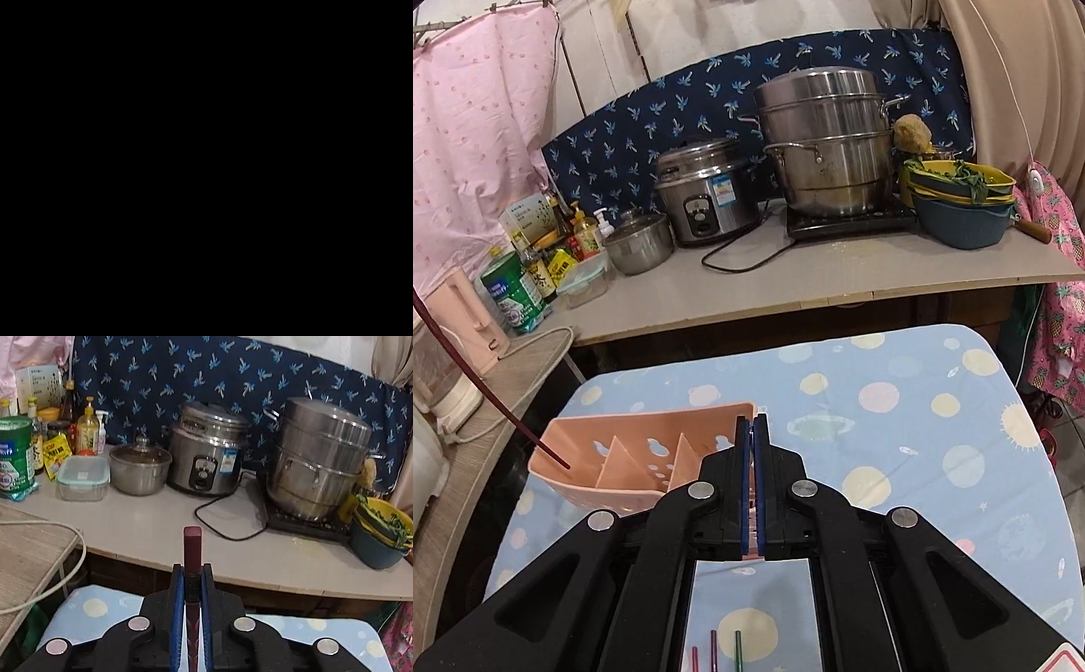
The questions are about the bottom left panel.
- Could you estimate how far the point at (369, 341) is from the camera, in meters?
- The camera is 0.88 meters from the point at (369, 341).
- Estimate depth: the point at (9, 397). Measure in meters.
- I'd say 0.66 meters.
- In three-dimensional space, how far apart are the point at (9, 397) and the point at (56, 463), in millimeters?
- 291 millimeters
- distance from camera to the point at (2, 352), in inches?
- Close to 21 inches.
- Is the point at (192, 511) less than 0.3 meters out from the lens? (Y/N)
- N.
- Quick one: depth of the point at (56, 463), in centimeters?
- Roughly 76 centimeters.
